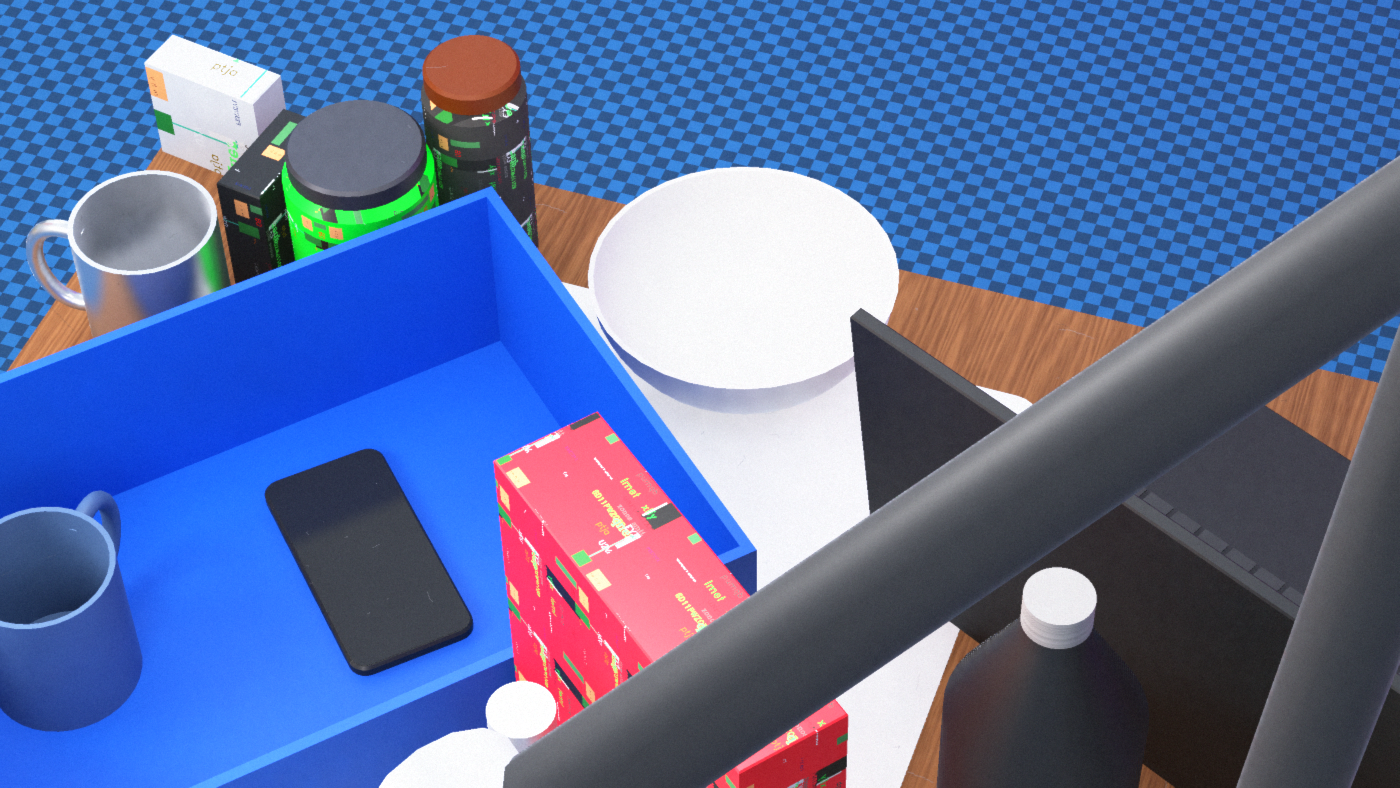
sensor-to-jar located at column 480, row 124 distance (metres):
1.7
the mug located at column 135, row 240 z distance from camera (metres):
1.7
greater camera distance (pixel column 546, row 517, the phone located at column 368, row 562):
phone located at column 368, row 562
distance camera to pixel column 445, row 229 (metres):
1.6
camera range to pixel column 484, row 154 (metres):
1.7
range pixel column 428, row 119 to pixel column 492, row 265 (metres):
0.1
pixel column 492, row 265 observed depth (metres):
1.7
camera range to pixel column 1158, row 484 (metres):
1.6
